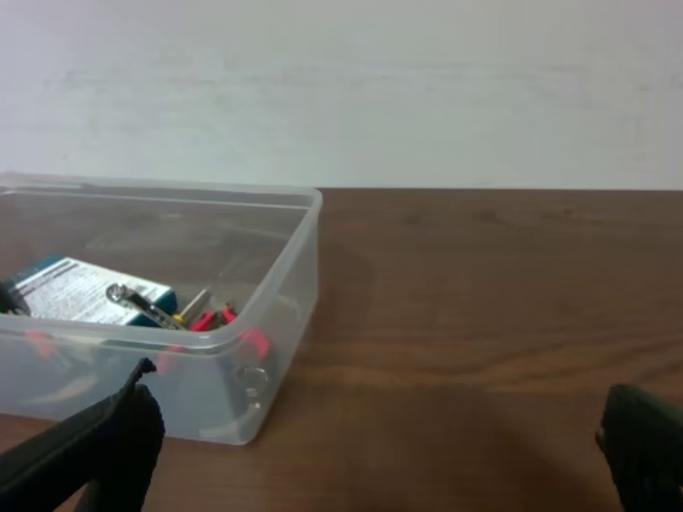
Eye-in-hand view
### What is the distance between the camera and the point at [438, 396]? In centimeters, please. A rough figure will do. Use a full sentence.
The distance from the camera to the point at [438, 396] is 31 centimeters.

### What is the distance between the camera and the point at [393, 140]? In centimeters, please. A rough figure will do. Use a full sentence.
The distance from the camera to the point at [393, 140] is 58 centimeters.

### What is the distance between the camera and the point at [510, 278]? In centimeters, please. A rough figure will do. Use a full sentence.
The distance from the camera to the point at [510, 278] is 42 centimeters.

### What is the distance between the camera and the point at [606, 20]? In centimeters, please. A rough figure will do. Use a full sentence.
The distance from the camera to the point at [606, 20] is 47 centimeters.

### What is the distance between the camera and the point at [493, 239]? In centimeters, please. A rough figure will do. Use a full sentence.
The distance from the camera to the point at [493, 239] is 48 centimeters.

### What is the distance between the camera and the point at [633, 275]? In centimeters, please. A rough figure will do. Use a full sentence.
The distance from the camera to the point at [633, 275] is 41 centimeters.

